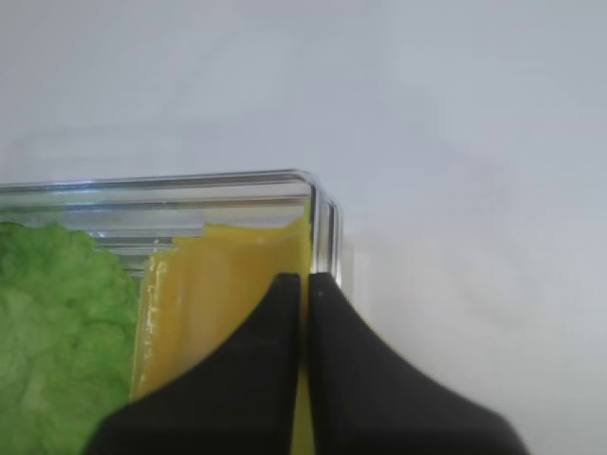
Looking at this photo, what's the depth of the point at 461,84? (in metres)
0.215
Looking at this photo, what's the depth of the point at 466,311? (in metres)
0.189
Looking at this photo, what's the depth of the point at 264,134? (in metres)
0.241
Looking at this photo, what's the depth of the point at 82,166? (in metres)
0.272
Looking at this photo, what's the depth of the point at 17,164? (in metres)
0.289
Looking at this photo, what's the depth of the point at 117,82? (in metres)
0.282
